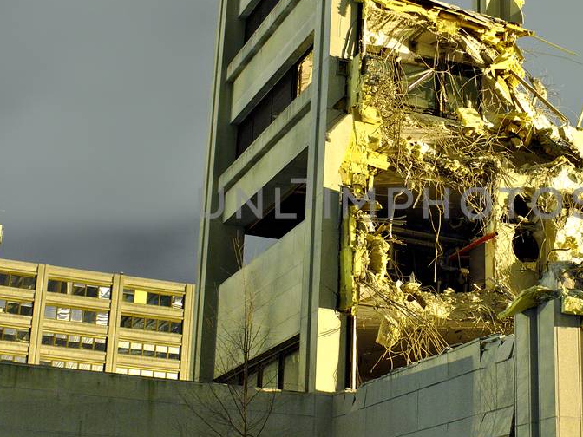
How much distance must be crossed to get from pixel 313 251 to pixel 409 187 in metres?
3.15

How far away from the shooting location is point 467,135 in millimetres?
29655

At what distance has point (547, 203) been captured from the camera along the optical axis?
30311 millimetres

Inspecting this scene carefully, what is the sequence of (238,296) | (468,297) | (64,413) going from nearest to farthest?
(64,413)
(468,297)
(238,296)

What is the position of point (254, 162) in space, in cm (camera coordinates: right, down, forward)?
(-102, -157, 3369)

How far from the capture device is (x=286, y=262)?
2945 centimetres

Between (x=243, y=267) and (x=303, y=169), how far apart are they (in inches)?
138

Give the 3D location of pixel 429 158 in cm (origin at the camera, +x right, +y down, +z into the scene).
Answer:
(338, -147, 2902)

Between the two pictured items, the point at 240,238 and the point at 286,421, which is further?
the point at 240,238

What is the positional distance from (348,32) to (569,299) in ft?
43.9

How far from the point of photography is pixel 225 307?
112ft

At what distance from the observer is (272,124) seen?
32.3 meters

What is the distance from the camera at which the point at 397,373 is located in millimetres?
23181

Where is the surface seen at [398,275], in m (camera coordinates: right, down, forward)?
(2.65, 1.40, 29.50)

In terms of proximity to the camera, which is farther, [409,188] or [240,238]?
[240,238]

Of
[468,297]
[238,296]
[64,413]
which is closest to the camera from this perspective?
[64,413]

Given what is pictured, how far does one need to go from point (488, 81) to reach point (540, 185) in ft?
11.8

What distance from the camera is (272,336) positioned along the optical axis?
29543 mm

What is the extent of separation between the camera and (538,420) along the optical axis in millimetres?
17832

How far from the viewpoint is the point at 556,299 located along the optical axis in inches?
704

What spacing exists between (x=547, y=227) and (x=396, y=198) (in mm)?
4010

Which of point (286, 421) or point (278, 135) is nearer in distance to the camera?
point (286, 421)

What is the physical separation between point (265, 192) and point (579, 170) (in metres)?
8.69
